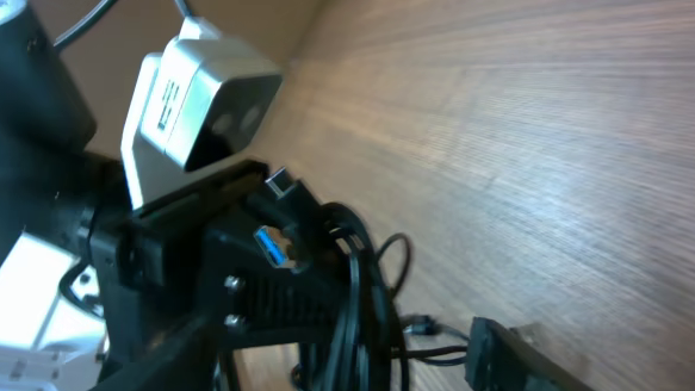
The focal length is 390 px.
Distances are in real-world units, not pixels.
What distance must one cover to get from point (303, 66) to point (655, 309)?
74.0 cm

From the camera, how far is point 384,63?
1.680 ft

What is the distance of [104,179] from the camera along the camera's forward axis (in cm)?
17.7

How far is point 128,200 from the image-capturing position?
169 millimetres

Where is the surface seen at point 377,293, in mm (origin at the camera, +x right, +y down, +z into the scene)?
(11, 35, 139)

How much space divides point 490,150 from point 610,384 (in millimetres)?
175

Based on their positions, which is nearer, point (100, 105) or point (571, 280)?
point (571, 280)

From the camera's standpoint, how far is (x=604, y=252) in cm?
21.2

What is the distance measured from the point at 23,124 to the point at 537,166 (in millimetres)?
286

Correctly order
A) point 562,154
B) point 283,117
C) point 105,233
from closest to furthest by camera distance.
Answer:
1. point 105,233
2. point 562,154
3. point 283,117

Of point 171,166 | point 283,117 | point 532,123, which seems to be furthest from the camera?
point 283,117

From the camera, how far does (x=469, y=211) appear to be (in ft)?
0.987

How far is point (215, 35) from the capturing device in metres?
0.143

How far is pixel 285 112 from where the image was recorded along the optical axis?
78.5 centimetres

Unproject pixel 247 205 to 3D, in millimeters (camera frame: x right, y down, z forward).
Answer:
(-43, 4, 165)

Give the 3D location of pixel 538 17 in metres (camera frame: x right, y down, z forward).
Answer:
(0.159, -0.149, 0.320)

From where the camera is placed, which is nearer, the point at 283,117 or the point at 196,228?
the point at 196,228

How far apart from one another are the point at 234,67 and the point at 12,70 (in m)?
0.087

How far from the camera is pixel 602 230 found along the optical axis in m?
0.217

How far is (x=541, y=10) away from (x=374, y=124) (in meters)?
0.210

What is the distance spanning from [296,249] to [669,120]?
216mm

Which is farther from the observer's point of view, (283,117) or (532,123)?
(283,117)

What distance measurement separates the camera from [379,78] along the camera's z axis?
50.6 centimetres
